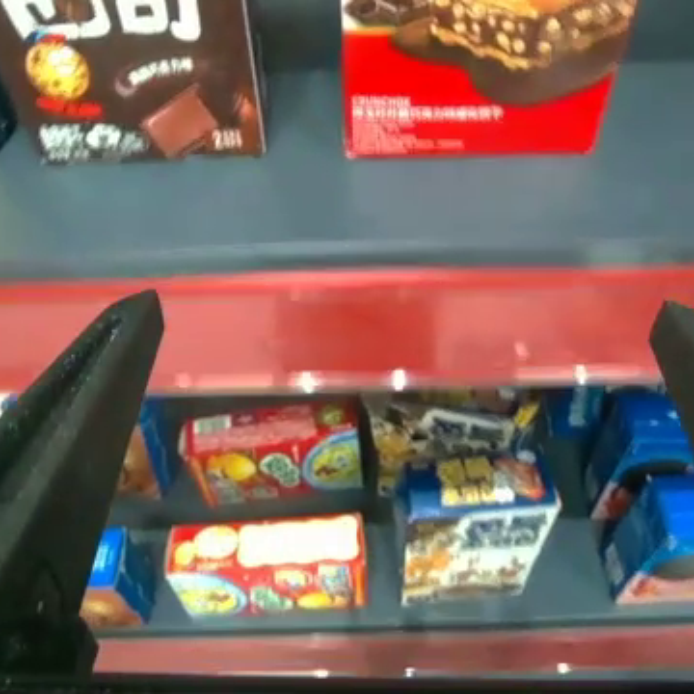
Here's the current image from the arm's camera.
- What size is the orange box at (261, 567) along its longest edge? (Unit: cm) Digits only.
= 14.2
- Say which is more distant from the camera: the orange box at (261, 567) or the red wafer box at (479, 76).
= orange box
